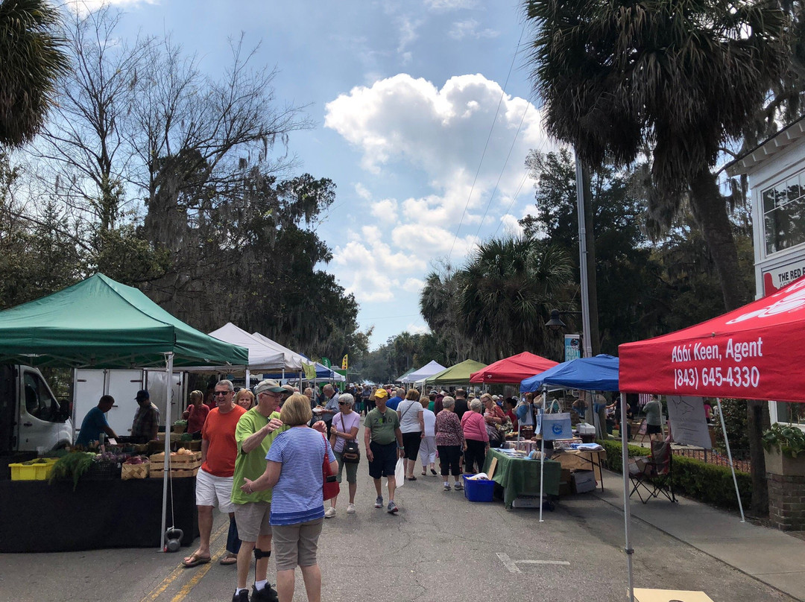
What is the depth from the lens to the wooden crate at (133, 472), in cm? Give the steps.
Edges: (121, 471), (148, 470)
Physical size across the line of sight ≈ 31.4 cm
Size in the image = √((148 − 121)² + (471 − 470)²) = 27 px
Focal length ≈ 620 px
Depth = focal length × physical size / size in the image = 620 × 31.4 / 27 = 721.0 cm
